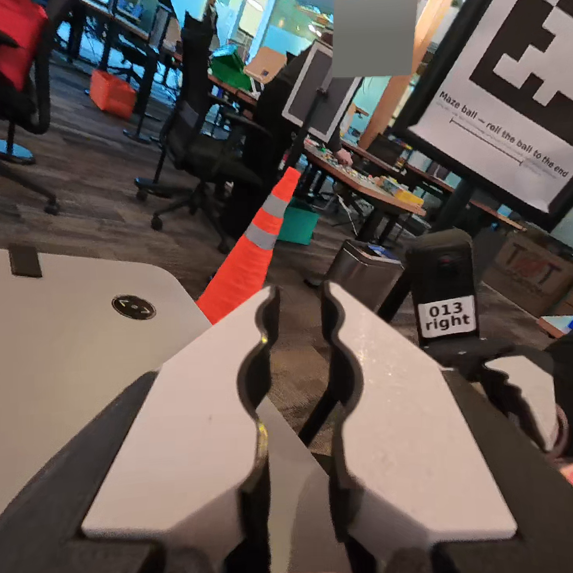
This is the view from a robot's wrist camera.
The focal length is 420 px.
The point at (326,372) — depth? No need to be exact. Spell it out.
Six feet.
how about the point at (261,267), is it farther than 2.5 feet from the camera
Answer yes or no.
Yes.
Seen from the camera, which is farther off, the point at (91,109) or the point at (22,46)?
The point at (91,109).
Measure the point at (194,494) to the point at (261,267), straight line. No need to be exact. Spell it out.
Five feet.
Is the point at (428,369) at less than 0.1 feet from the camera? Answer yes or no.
No.
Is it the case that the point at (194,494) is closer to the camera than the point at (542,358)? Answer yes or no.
Yes.
